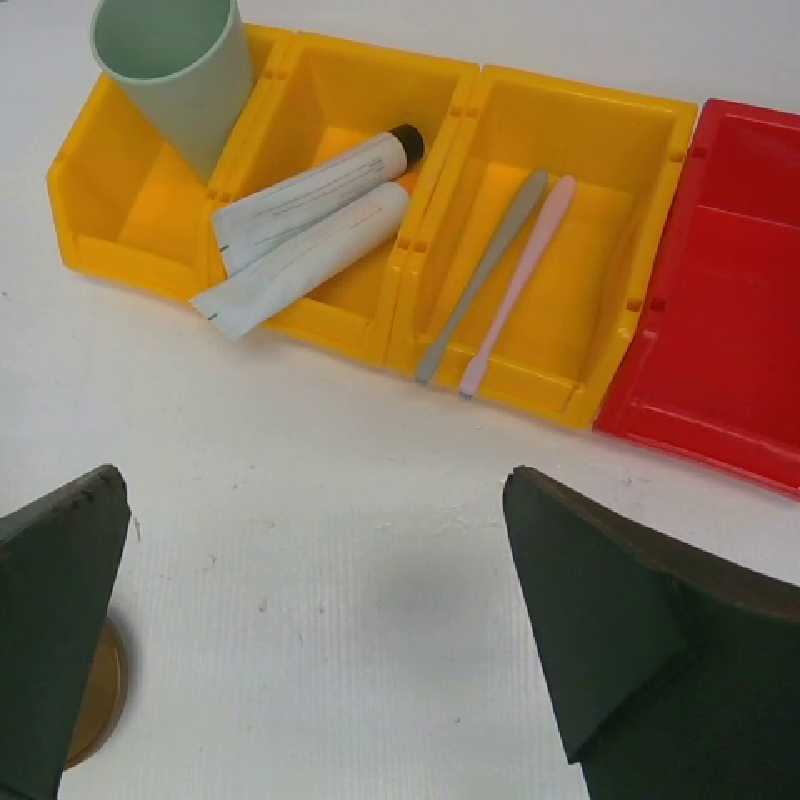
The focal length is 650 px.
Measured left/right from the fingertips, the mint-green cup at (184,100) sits 78 millimeters left.
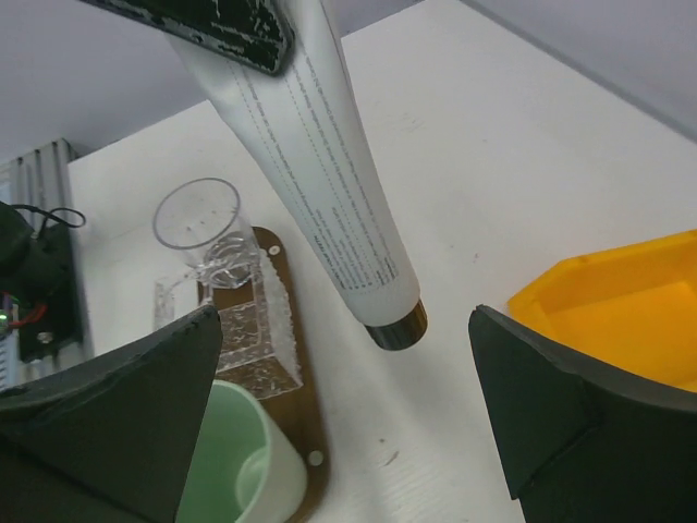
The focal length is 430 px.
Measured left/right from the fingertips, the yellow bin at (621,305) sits 251 millimeters right.
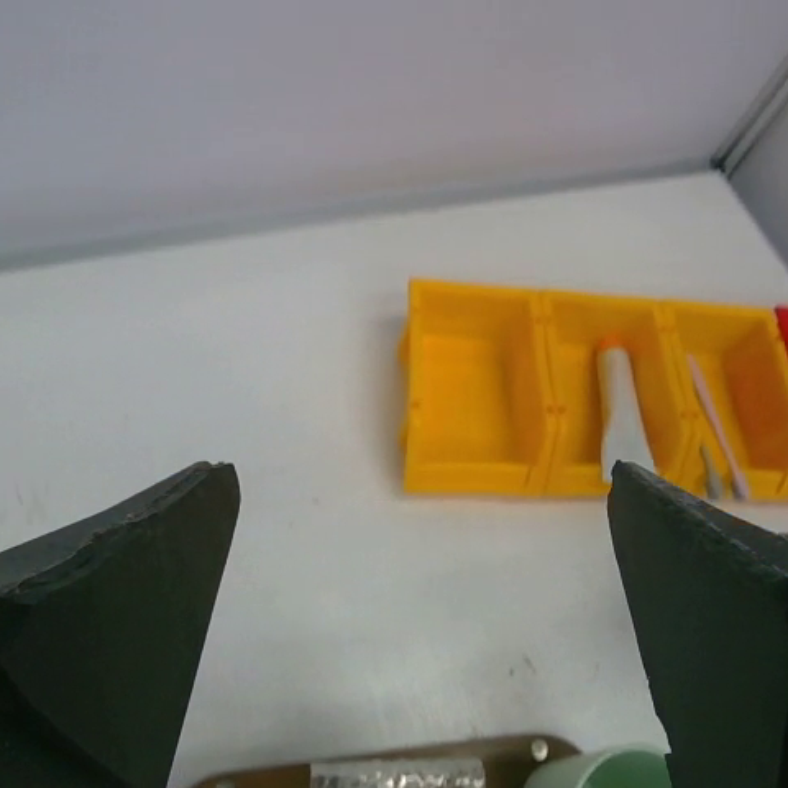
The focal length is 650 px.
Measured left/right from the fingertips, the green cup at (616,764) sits 117 millimeters right.
